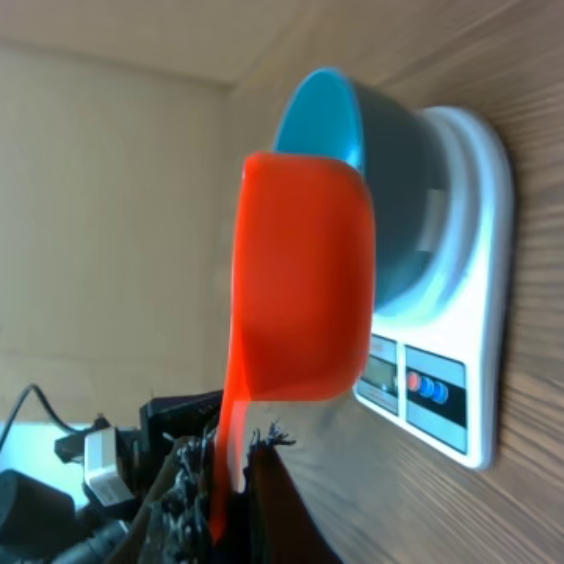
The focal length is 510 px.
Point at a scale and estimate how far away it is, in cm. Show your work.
Location: (428, 155)
Edge pixels: (370, 89), (490, 457)
Apparent span = √((490 − 370)² + (457 − 89)²) = 387 px
Real span ≈ 21.7 cm
Distance = focal length × real span / apparent span = 510 × 21.7 / 387 = 28.6 cm
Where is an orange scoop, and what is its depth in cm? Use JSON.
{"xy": [303, 249], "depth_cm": 9.2}
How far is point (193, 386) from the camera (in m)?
1.14
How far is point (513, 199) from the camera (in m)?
0.28
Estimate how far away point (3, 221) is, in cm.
95.4
